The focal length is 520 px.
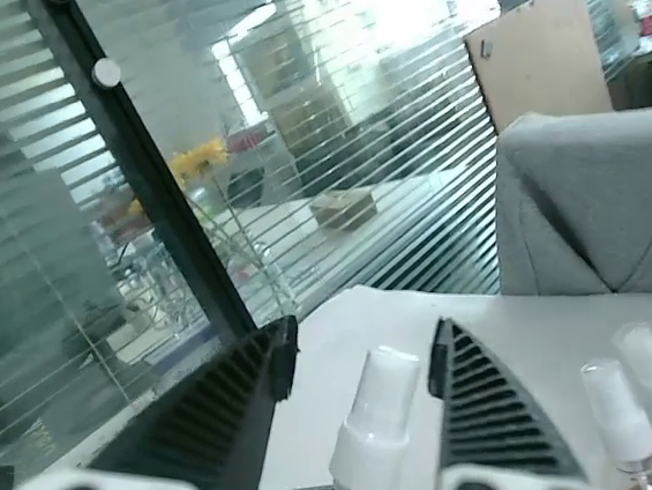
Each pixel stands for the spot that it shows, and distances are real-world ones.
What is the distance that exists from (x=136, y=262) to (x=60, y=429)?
0.758 ft

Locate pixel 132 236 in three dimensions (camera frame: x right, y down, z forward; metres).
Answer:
(-0.261, -0.012, 0.704)

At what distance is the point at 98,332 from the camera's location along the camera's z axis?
0.689 m

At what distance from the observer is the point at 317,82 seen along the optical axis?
2.913ft

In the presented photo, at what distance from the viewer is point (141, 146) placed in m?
0.691

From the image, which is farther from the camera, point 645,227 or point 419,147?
point 419,147

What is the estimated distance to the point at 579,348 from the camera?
49.6cm

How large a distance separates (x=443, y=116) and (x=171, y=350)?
686 millimetres

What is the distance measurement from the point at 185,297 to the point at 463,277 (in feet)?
1.948

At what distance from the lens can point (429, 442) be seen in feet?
1.544

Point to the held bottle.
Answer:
(373,437)

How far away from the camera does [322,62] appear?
2.927 feet

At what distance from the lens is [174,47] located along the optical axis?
0.745m

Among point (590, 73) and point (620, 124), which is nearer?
point (620, 124)

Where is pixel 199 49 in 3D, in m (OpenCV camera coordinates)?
(-0.184, -0.284, 0.765)

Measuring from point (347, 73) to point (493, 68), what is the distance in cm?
27.2

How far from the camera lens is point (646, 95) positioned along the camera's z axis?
132.9 cm

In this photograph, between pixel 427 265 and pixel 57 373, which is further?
pixel 427 265
